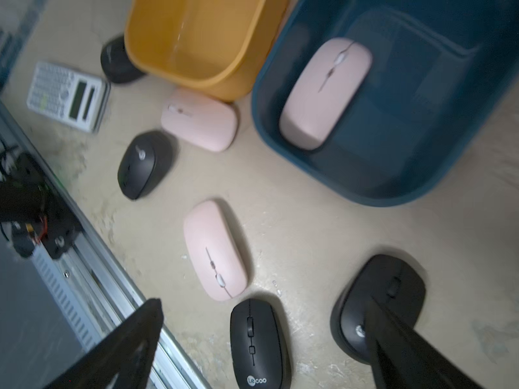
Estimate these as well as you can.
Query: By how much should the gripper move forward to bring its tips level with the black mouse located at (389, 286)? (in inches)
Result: Only counting the approach direction, the black mouse located at (389, 286) is forward of the fingertip plane by 3 in.
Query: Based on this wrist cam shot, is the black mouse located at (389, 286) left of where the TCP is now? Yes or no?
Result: No
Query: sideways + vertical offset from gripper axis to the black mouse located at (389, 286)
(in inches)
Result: In the gripper's frame, pointing the fingers straight at the black mouse located at (389, 286) calls for a shift of 4 in right and 3 in down.
